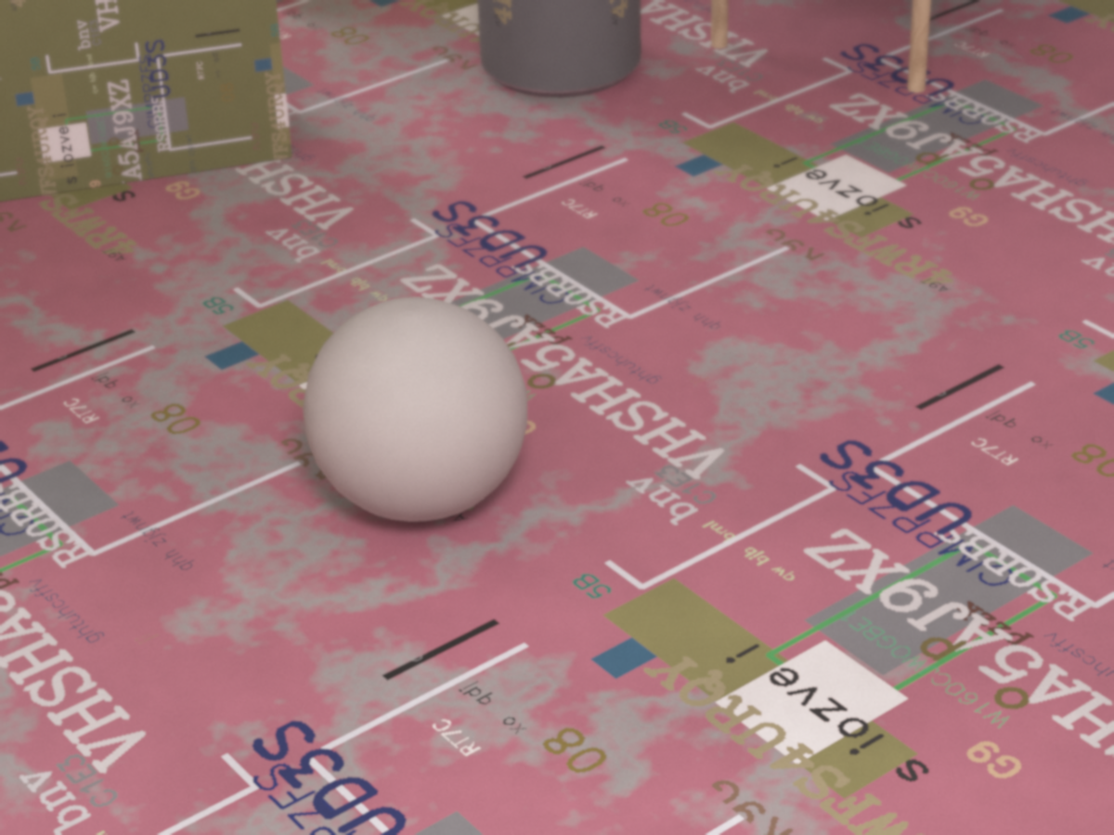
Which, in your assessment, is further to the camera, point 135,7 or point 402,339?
point 135,7

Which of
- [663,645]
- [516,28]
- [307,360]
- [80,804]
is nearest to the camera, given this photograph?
[80,804]

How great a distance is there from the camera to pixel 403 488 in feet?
2.234

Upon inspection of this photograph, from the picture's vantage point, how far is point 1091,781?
2.008 feet

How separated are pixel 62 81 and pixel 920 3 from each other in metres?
0.331

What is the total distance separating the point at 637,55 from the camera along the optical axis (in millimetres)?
961

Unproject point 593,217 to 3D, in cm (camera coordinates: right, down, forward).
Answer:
(1.3, -7.3, 86.9)

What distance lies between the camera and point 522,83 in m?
0.948

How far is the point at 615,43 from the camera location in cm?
94.3

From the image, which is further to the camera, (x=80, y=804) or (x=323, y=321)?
(x=323, y=321)

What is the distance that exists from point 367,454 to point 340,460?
0.011 metres

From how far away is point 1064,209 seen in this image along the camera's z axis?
86.4 centimetres

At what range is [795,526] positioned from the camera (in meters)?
0.707

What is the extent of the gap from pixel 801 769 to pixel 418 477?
0.463ft

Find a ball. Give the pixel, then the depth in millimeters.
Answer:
(415,409), 672 millimeters

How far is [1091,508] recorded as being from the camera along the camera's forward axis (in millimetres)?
711

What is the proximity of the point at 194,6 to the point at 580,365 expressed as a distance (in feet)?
0.695

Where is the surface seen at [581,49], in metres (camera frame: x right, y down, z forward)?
(0.010, -0.146, 0.937)
